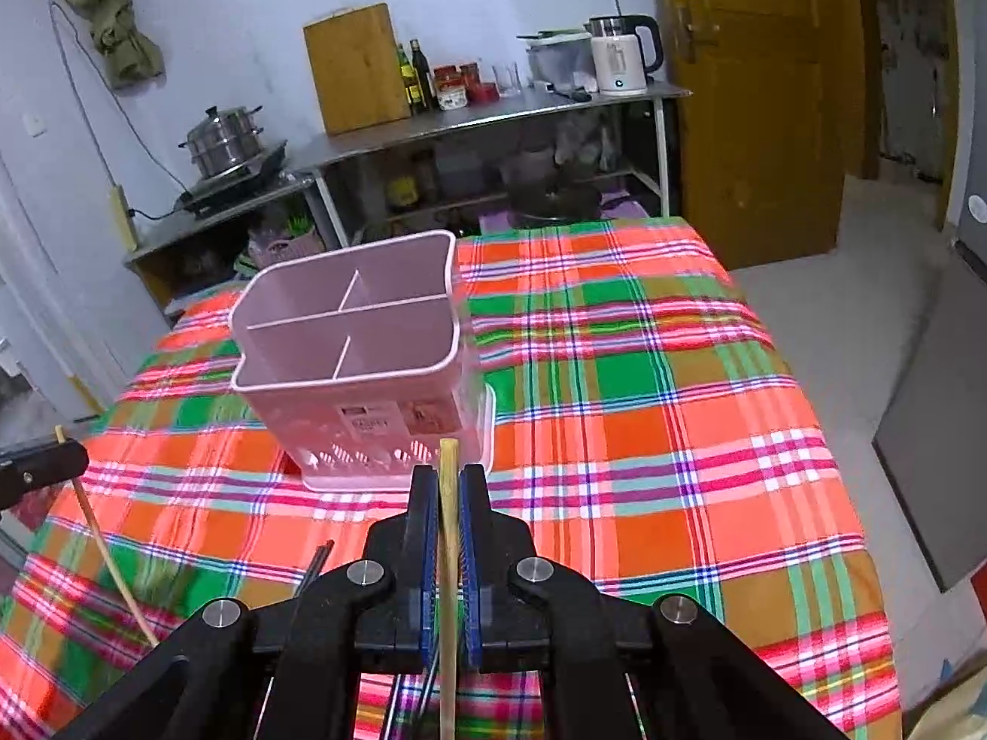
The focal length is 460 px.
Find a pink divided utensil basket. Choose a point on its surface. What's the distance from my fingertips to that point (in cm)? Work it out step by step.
Where the fingertips would meet: at (446, 492), depth: about 12.9 cm
Pink divided utensil basket: at (398, 316), depth: about 27.4 cm
Forward = object depth - fingertip depth = 27.4 - 12.9 = 14.5 cm
Right of the fingertips: about -2.7 cm
Down from the fingertips: about -6.5 cm
Straight-line distance = sqrt(forward^2 + right^2 + down^2) = sqrt(14.5^2 + (-2.7)^2 + (-6.5)^2) = 16.1 cm
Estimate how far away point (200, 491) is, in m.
0.354
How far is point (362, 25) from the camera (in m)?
1.243
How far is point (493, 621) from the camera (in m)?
0.070
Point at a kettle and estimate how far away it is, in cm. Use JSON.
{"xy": [619, 54], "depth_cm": 97.5}
